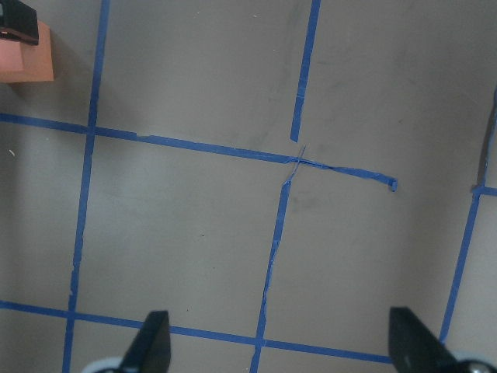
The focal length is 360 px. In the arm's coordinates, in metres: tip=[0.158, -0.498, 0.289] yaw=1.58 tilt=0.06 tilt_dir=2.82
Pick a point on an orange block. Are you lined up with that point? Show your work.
Orange block: pixel (25, 62)
Where the gripper would land: (257, 222)
Gap right in the picture: about -0.234 m
Gap up in the picture: about 0.180 m
Picture right, in the arm's axes = (cos(yaw), sin(yaw)) = (cos(1.58), sin(1.58)) = (-0.009, 1.000)
Picture up, in the arm's axes = (-sin(yaw), cos(yaw)) = (-1.000, -0.009)
Move = gap right * picture right + gap up * picture up = -0.234 * (-0.009, 1.000) + 0.180 * (-1.000, -0.009) = (-0.178, -0.236) m
Goal = tip + move = (0.158, -0.498) + (-0.178, -0.236) = (-0.020, -0.734) m
Distance to move = sqrt((-0.178)^2 + (-0.236)^2) = 0.296 m
Lined up (within 0.02 m)? 0.296 >= 0.02, so no
